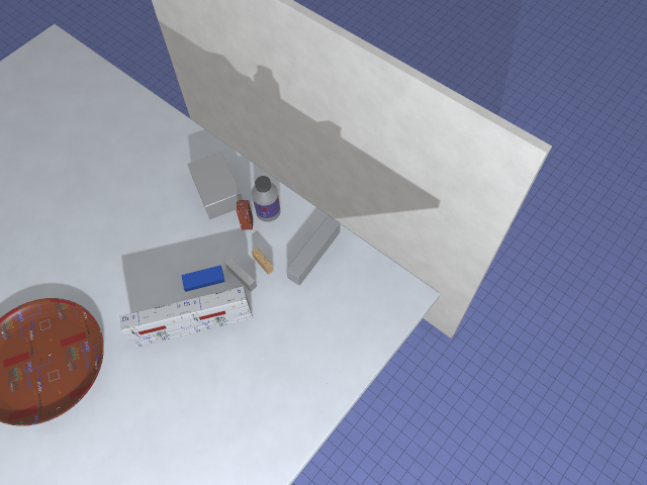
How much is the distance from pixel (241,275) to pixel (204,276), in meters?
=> around 0.075 metres
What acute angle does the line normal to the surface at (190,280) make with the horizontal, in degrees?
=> around 90°
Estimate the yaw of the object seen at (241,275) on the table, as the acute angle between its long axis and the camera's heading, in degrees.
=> around 43°
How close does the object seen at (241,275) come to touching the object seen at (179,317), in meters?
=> around 0.027 metres
